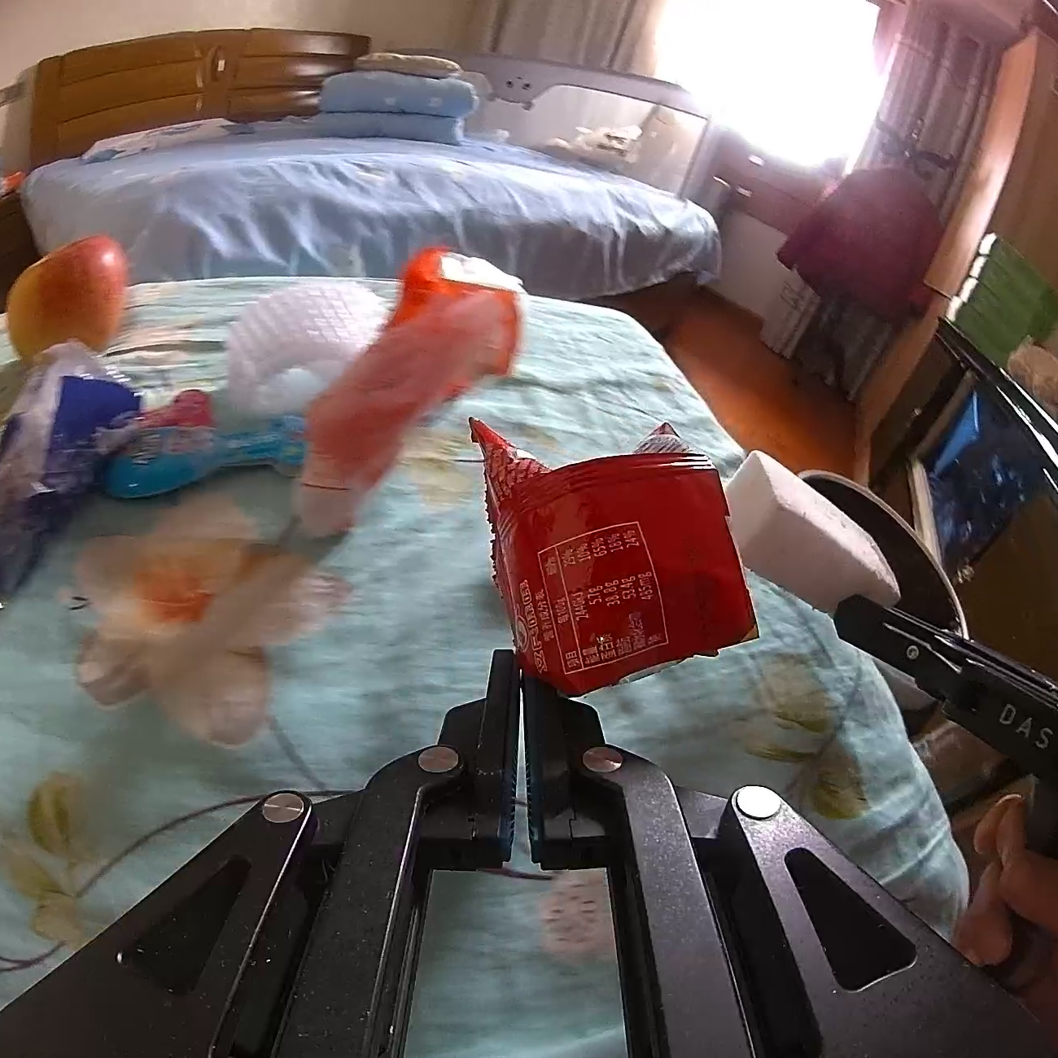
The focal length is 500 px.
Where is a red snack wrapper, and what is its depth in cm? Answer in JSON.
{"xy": [617, 570], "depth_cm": 10.0}
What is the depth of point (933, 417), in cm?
87.6
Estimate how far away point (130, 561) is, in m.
0.149
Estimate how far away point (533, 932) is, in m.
0.105
